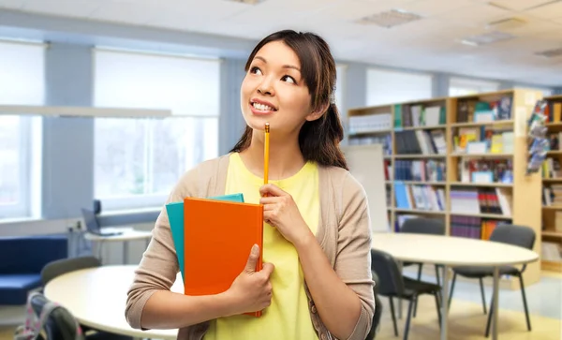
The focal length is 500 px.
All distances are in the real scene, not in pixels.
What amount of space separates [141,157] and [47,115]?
1.41 metres

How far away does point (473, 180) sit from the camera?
5766 mm

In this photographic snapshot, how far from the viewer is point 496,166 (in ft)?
18.3

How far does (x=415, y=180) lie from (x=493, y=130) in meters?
1.17

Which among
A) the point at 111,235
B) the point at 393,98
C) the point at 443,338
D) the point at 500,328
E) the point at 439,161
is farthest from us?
the point at 393,98

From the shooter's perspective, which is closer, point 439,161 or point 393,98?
point 439,161

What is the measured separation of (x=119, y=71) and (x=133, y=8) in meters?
1.24

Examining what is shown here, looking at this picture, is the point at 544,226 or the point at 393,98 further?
the point at 393,98

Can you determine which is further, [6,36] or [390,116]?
[390,116]

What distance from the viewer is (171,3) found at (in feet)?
16.2

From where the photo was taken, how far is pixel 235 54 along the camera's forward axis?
6820 mm

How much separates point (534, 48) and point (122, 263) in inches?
252

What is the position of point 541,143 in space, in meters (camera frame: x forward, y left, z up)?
(5.34, -2.76, 0.28)

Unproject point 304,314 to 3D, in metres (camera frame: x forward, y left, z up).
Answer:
(0.90, -0.04, -0.26)

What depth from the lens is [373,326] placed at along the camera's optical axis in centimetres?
241

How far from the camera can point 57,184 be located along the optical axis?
18.9 ft

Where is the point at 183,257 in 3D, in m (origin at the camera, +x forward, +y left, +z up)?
(0.89, 0.17, -0.15)

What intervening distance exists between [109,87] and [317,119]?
554cm

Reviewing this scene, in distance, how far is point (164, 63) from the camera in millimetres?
6473

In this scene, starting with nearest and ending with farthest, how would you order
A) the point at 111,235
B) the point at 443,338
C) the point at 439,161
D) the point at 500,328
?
the point at 443,338
the point at 500,328
the point at 111,235
the point at 439,161

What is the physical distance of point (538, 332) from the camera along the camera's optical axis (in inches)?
160

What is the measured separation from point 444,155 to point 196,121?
10.9ft

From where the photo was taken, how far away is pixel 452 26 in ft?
19.6
